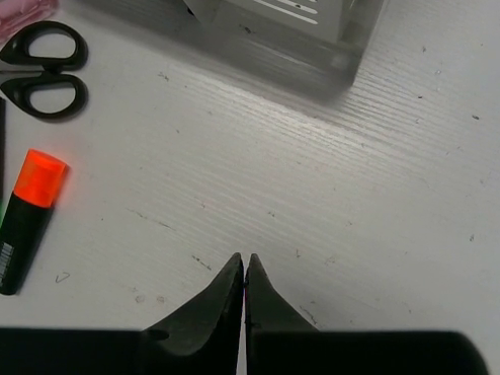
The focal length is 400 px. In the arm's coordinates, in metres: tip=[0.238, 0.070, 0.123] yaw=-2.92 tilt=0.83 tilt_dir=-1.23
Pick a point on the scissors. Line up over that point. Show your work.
Scissors: pixel (21, 73)
Going straight down, the gripper lands at: (274, 233)
Error right in the picture ≈ -0.175 m
Error up in the picture ≈ 0.107 m
Picture right, in the arm's axes = (cos(yaw), sin(yaw)) = (cos(-2.92), sin(-2.92)) = (-0.976, -0.220)
Picture up, in the arm's axes = (-sin(yaw), cos(yaw)) = (0.220, -0.976)
Move = error right × picture right + error up × picture up = -0.175 × (-0.976, -0.220) + 0.107 × (0.220, -0.976) = (0.194, -0.066) m
Target = tip + move = (0.238, 0.070) + (0.194, -0.066) = (0.432, 0.004) m
Distance to move = √(0.194² + (-0.066)²) = 0.205 m
Lined up before moving (within 0.02 m)? 0.205 ≥ 0.02, so no
